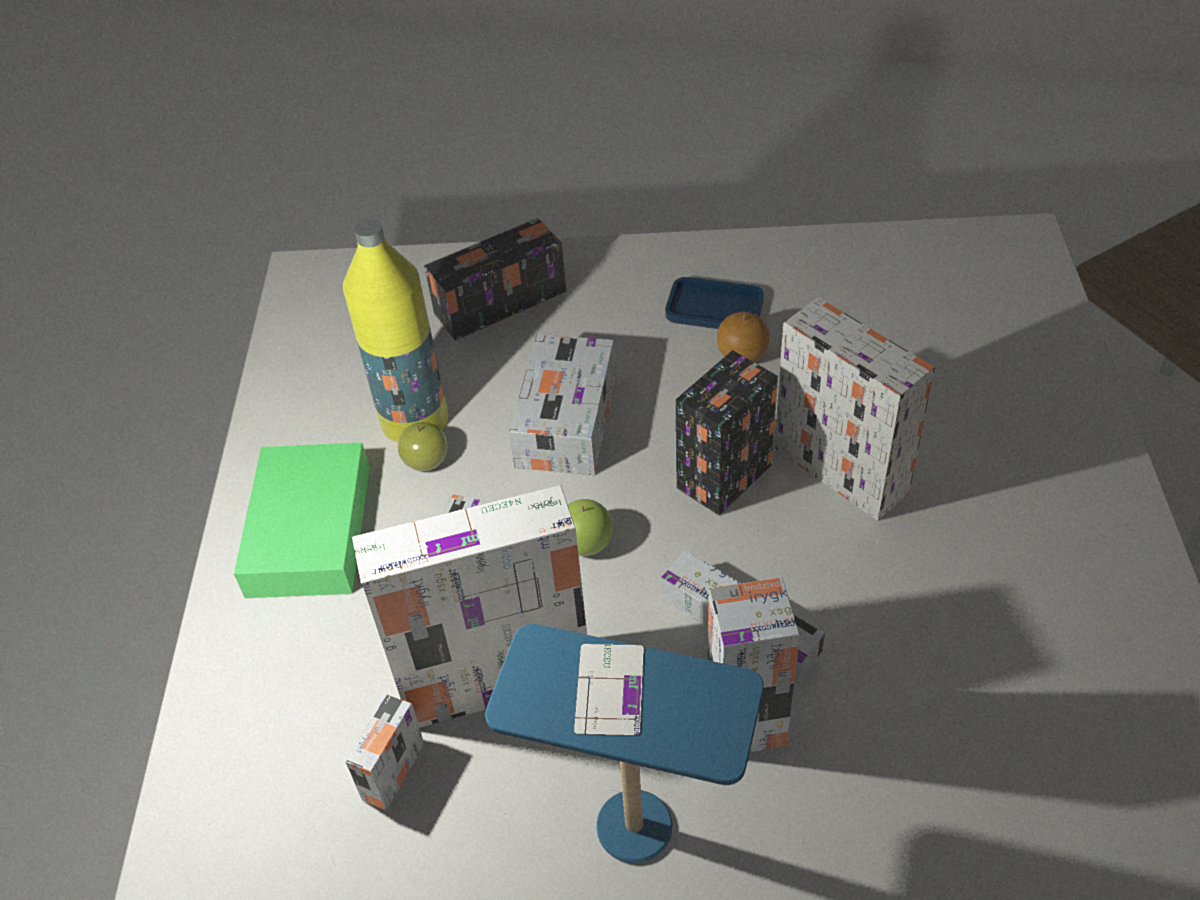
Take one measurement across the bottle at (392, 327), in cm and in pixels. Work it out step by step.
Actual span: about 8.6 cm
Edges: (356, 337), (427, 318)
Span in the image = sqrt((427 - 356)^2 + (337 - 318)^2) = 73 px
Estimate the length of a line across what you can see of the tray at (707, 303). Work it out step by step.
Actual span: about 12.7 cm
Edges: (668, 298), (760, 310)
Span in the image = sqrt((760 - 668)^2 + (310 - 298)^2) = 93 px
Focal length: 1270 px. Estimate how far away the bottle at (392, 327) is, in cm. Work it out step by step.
Depth = focal length * actual span / span in the image = 1270 * 8.6 / 73 = 149.6 cm
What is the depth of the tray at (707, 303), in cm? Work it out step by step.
Depth = focal length * actual span / span in the image = 1270 * 12.7 / 93 = 173.4 cm
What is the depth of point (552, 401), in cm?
154.6
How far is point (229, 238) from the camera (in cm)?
316.2
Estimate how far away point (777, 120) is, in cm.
336.6
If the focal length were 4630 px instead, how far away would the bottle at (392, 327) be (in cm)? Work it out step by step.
Depth = focal length * actual span / span in the image = 4630 * 8.6 / 73 = 545.5 cm
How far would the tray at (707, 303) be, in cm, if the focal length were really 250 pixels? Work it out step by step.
Depth = focal length * actual span / span in the image = 250 * 12.7 / 93 = 34.1 cm
